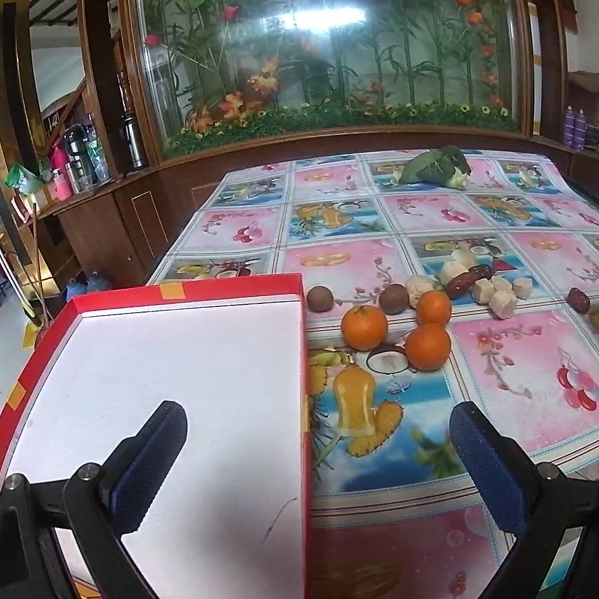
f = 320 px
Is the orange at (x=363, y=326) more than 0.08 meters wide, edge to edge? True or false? false
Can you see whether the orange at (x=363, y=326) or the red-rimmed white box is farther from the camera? the orange
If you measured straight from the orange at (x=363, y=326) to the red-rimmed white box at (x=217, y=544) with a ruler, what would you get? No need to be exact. 0.17 meters
